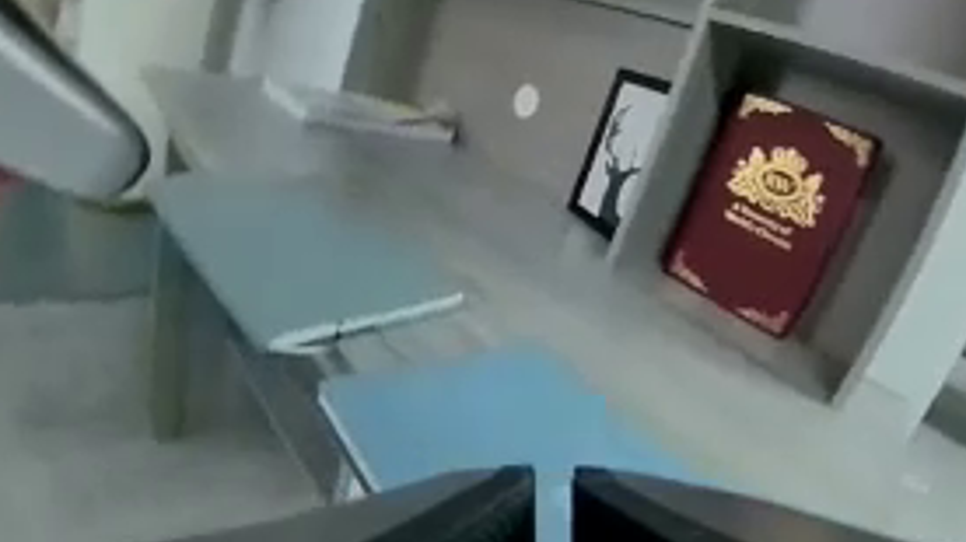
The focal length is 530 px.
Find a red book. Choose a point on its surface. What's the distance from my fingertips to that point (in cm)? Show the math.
Where the fingertips would meet: pixel (517, 467), depth ≈ 10.7 cm
Red book: pixel (778, 215), depth ≈ 50.7 cm
Ahead = object depth - fingertip depth = 50.7 - 10.7 = 40.0 cm
Right of the fingertips ≈ 23.7 cm
Down from the fingertips ≈ -5.7 cm
Straight-line distance = √(ahead² + right² + down²) = √(40.0² + 23.7² + (-5.7)²) = 46.8 cm
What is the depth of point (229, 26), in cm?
163.9
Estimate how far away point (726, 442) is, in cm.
30.0
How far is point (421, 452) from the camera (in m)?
0.21
